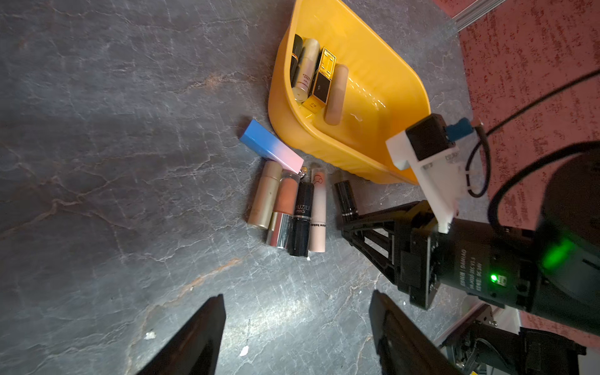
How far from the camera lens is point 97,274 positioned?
0.150m

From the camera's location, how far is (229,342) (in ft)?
0.622

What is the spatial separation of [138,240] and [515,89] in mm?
895

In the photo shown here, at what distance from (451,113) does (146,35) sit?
2.061 ft

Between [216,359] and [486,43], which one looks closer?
[216,359]

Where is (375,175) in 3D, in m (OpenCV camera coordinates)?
(0.099, -0.013, 0.268)

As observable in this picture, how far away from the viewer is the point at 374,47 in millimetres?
280

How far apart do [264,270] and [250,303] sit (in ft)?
0.101

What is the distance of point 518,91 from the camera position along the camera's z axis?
1.907ft

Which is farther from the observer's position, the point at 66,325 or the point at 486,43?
the point at 486,43

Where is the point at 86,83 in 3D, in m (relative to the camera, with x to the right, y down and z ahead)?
(-0.162, -0.074, 0.162)

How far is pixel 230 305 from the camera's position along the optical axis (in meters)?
0.194

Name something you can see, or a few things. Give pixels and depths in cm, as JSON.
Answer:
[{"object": "storage box", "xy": [327, 141], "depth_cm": 19.9}, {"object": "floor", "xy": [130, 162], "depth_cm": 16.9}]

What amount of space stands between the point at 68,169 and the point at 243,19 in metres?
0.218

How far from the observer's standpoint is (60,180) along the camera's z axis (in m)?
0.147

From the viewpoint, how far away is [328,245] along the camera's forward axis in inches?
10.49

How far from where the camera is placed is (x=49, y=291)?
0.137 metres

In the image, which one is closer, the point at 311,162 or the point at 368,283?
the point at 311,162
